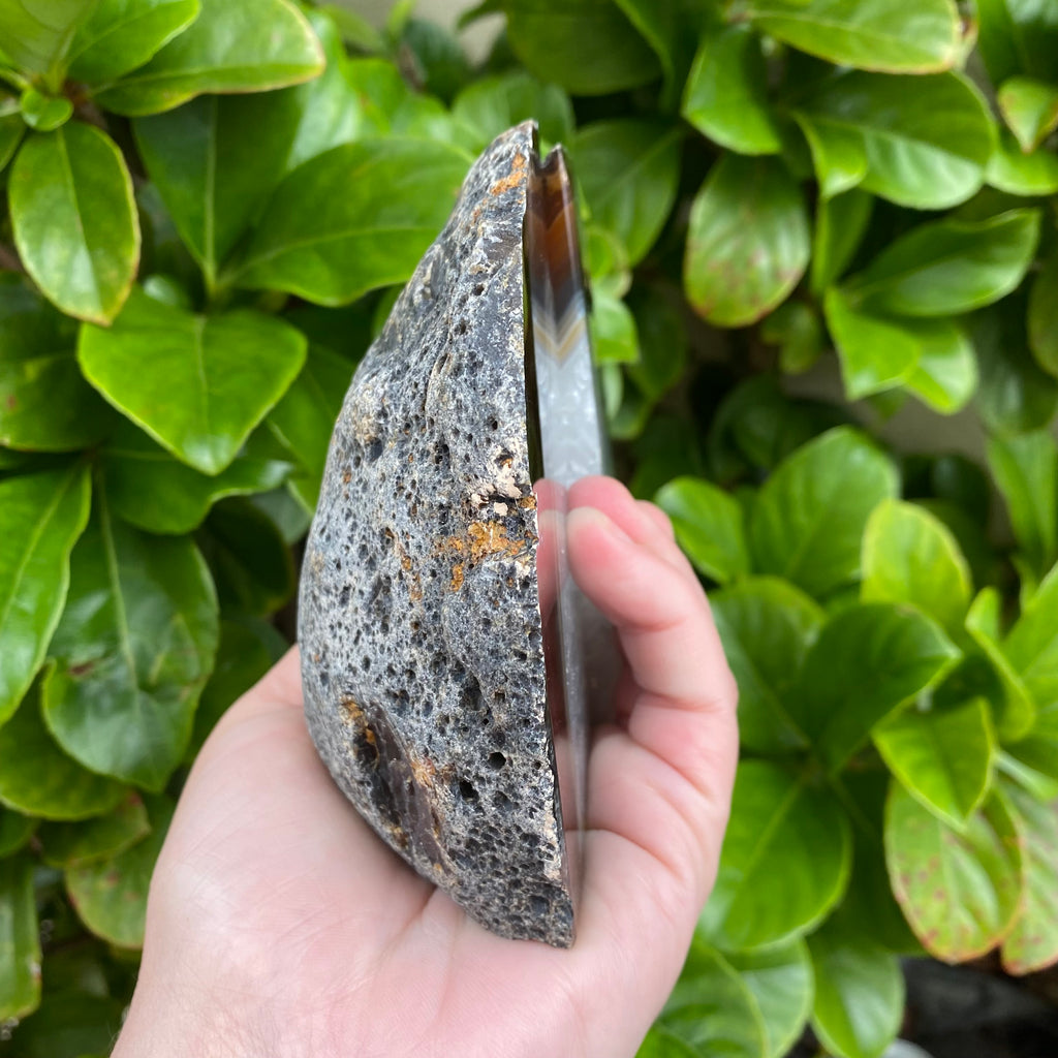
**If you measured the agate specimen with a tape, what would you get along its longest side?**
That's around 134 millimeters.

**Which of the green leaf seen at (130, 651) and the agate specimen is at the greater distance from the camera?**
the green leaf

